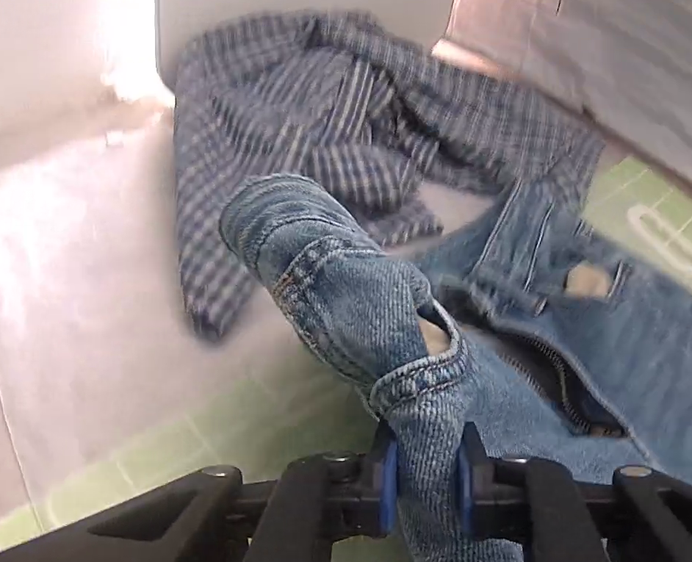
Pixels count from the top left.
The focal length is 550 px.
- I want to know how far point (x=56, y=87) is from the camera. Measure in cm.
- 46.0 cm
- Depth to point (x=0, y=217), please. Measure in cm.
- 37.5 cm
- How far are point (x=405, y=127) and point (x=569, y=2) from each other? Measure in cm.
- 29.1 cm
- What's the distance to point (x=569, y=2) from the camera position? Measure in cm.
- 55.9 cm
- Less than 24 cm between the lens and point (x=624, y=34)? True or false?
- False
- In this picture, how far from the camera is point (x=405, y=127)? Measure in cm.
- 49.2 cm
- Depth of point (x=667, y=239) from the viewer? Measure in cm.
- 46.9 cm
